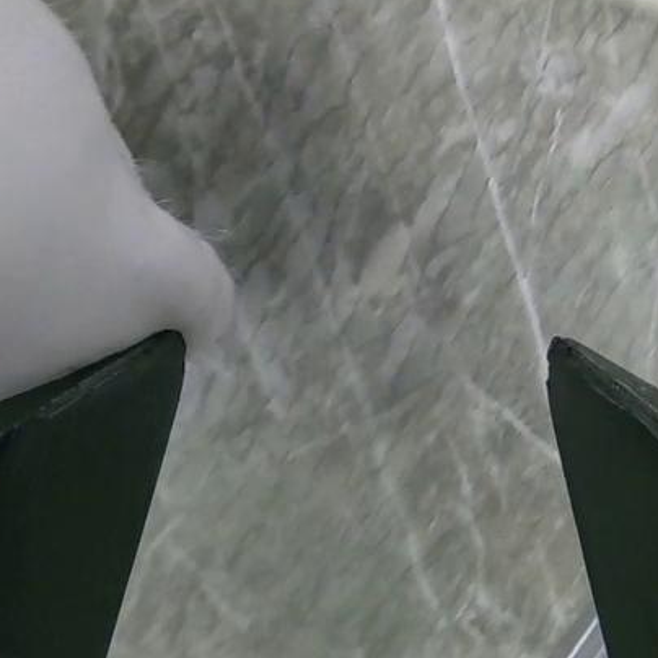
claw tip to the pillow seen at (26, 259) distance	7.2 cm
